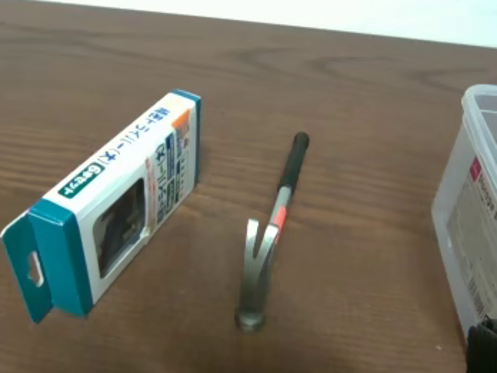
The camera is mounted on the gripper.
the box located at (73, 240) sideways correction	Left: 3.1 in
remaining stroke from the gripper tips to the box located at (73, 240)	4.6 in
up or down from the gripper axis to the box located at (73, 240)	Down
